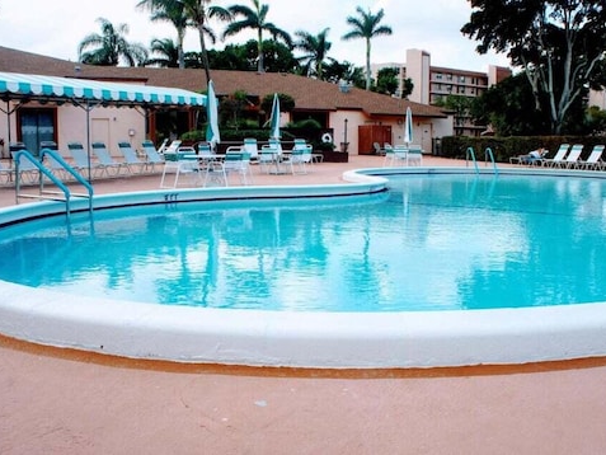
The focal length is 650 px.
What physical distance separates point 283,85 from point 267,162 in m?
14.6

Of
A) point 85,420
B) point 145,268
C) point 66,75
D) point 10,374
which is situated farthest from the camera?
point 66,75

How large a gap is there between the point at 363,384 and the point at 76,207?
8.45 m

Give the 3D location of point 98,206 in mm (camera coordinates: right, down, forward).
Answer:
(-3390, -348, 10884)

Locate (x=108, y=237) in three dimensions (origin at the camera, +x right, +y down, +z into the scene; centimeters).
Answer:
(-255, 12, 861)

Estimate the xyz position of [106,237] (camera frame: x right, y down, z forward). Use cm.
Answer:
(-258, 12, 860)

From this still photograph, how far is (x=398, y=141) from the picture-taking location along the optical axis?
32.5 m

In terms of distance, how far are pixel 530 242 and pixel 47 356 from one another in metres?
6.54

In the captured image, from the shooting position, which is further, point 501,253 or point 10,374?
point 501,253

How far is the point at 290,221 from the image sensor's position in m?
10.1

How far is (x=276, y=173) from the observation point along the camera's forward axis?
1771cm

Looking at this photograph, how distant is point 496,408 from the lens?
2810mm

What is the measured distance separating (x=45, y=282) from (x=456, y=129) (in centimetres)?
6210

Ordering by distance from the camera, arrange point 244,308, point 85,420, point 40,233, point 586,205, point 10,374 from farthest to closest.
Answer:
point 586,205, point 40,233, point 244,308, point 10,374, point 85,420

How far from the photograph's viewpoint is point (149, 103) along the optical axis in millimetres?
18697

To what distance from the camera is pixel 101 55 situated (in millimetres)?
41297

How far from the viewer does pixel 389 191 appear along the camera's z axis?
1507 centimetres

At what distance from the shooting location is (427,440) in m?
2.51

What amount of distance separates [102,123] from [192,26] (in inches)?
267

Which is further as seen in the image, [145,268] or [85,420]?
[145,268]

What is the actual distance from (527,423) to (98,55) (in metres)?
42.6

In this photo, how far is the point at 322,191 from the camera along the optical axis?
13057mm

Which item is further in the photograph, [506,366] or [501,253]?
[501,253]
